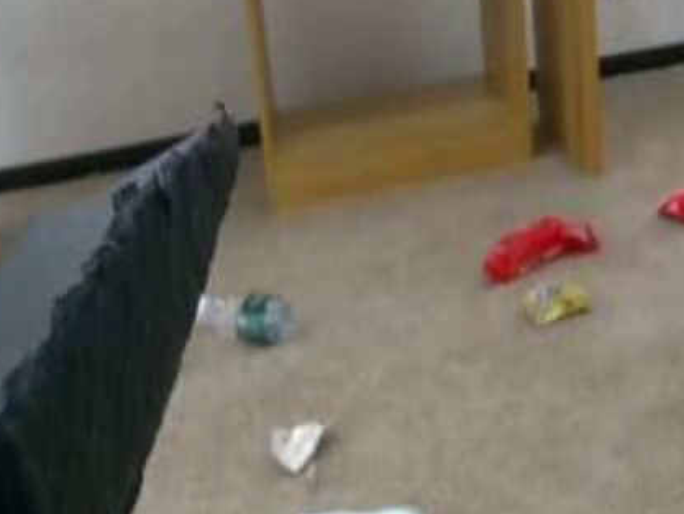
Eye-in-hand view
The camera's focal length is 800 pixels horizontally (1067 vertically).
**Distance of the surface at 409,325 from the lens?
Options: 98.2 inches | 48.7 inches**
48.7 inches

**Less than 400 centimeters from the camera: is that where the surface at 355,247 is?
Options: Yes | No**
Yes

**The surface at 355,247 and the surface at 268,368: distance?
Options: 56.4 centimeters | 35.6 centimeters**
35.6 centimeters

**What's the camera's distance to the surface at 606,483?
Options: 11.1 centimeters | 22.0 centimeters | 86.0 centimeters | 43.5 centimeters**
86.0 centimeters

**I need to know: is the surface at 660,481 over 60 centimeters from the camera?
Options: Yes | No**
Yes

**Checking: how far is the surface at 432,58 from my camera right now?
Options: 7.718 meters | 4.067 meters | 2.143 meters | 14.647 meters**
2.143 meters

